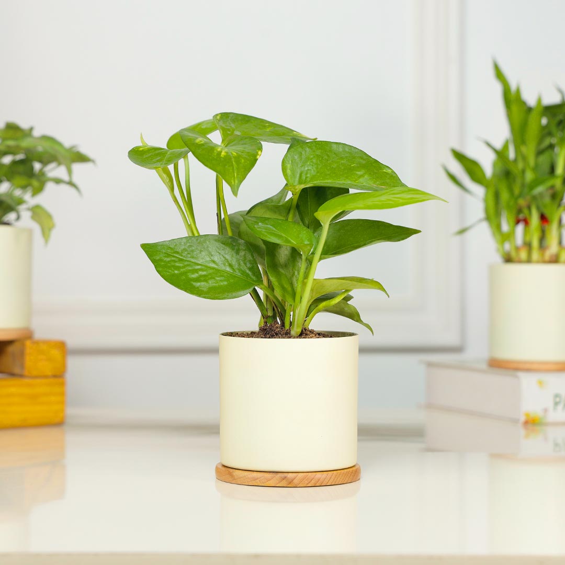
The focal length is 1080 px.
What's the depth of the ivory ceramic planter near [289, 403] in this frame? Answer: 79.5 cm
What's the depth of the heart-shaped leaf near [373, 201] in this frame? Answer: 74.2 cm
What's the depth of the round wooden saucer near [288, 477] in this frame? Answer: 80.2 cm
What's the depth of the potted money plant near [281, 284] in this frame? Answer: 81.1 cm
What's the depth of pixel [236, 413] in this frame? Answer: 81.1 cm
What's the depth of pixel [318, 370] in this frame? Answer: 79.9 cm
